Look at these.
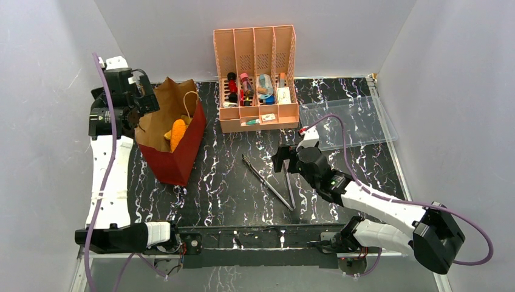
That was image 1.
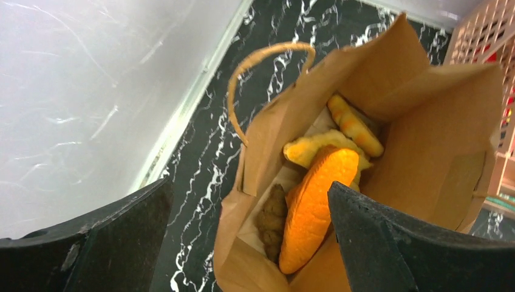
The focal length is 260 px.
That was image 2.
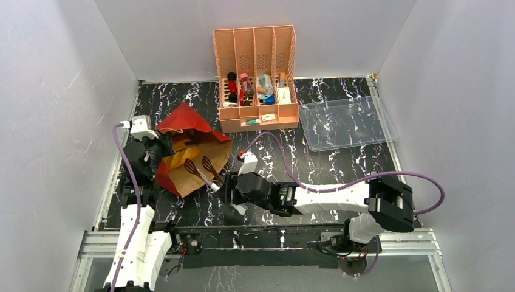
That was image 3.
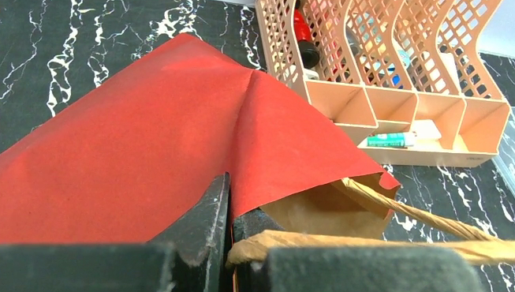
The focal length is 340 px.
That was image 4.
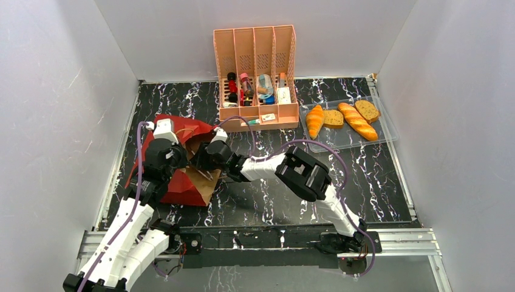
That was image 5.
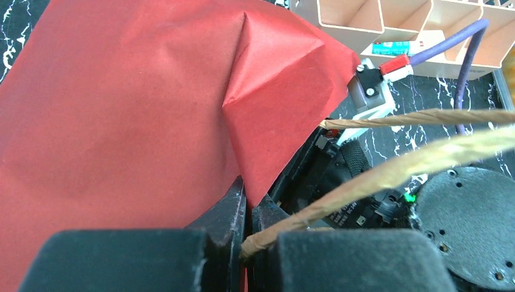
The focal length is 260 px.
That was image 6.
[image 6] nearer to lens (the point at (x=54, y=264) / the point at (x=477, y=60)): the point at (x=54, y=264)
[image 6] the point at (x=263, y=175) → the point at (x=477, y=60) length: 508 millimetres
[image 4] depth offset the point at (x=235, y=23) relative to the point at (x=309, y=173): 432 millimetres
